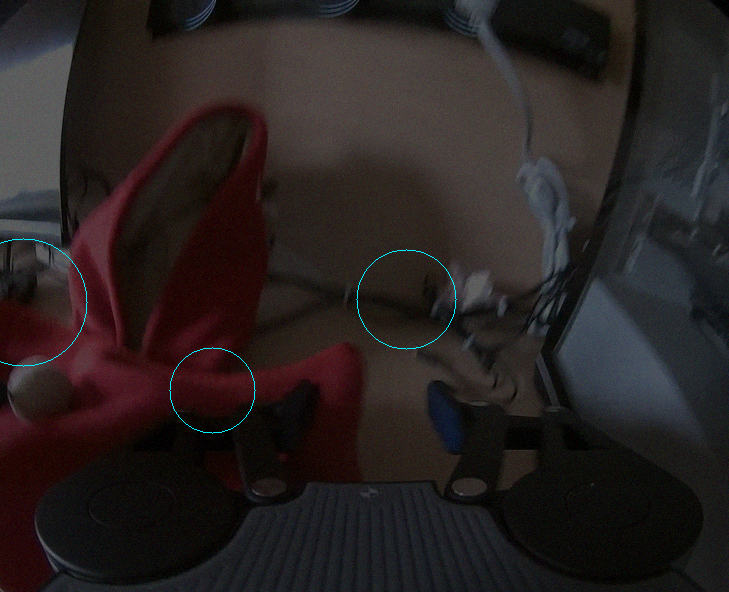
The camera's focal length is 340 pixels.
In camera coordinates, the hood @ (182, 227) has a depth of 26.6 centimetres.
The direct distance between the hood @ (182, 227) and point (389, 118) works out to 21.1 centimetres.
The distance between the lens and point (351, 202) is 33.0 centimetres.
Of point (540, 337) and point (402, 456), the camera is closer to point (402, 456).
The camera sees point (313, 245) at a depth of 35.6 centimetres.
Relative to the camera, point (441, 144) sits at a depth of 29.0 centimetres.
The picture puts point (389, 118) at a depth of 28.5 centimetres.
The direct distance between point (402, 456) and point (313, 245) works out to 22.7 centimetres.
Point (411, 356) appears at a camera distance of 31.2 centimetres.
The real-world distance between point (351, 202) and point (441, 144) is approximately 10.5 centimetres.
